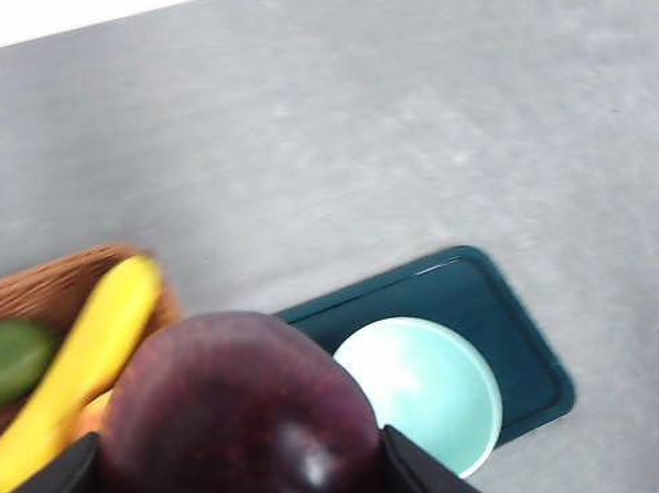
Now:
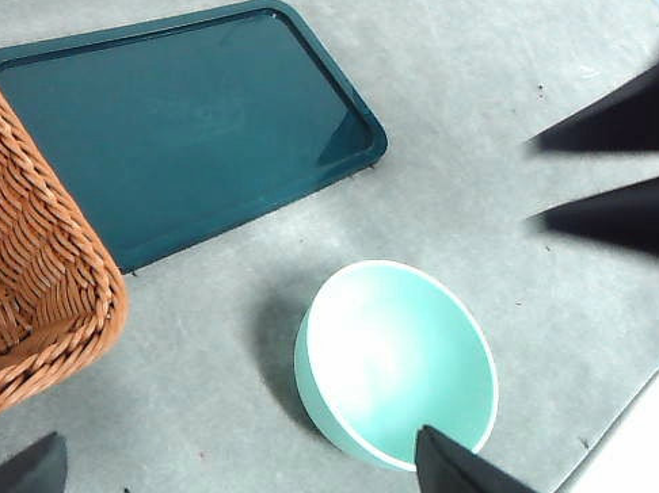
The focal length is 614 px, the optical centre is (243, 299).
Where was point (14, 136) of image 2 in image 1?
hidden
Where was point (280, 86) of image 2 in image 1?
[465, 338]
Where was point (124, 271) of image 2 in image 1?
out of view
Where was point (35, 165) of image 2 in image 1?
hidden
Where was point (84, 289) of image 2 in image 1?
out of view
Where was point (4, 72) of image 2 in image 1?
hidden
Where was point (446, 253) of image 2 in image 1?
out of view
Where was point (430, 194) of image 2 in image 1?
[620, 450]
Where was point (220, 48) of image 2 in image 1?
[410, 304]
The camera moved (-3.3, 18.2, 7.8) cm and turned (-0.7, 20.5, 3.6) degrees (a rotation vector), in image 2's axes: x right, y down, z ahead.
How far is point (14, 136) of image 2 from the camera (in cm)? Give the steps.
In image 1: hidden, so can't triangulate
Depth ≈ 29.5 cm
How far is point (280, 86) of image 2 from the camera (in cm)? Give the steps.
In image 1: (465, 338)
Lens distortion: small
With the camera's turn undone = (465, 338) rotated by (0.7, -20.5, -3.6) degrees = (238, 322)
Parallax in y = 322 - 86 = 236 px
Pixels from centre = 322 - 299 = 23 px
Depth = (focal length × move down - pixels from centre × move ahead) / parallax = (614 × 18.2 - 23 × 7.8) / 236 = (11174.8 - 179.4) / 236 = 10995.4 / 236 = 46.6 cm
